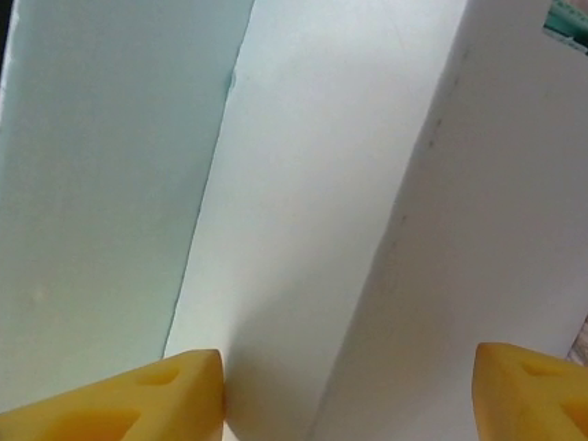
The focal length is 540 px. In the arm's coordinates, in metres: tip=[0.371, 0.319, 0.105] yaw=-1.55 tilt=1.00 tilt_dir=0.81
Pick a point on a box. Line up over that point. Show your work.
Box: at (336, 155)
Spot straight below the gripper: (351, 372)
Gap right in the image ≈ 0.018 m (measured parallel to the ground, though from here the point appears left of the landing spot)
Gap up in the image ≈ 0.033 m
Image right, in the arm's axes = (cos(yaw), sin(yaw)) = (cos(-1.55), sin(-1.55)) = (0.021, -1.000)
Image up, in the arm's axes = (-sin(yaw), cos(yaw)) = (1.000, 0.021)
Move = gap right × image right + gap up × image up = 0.018 × (0.021, -1.000) + 0.033 × (1.000, 0.021) = (0.033, -0.017) m
New position = tip + move = (0.371, 0.319) + (0.033, -0.017) = (0.404, 0.302) m
Length of the move = √(0.033² + (-0.017)²) = 0.037 m
Already lined up (within 0.02 m)? 0.037 ≥ 0.02, so no
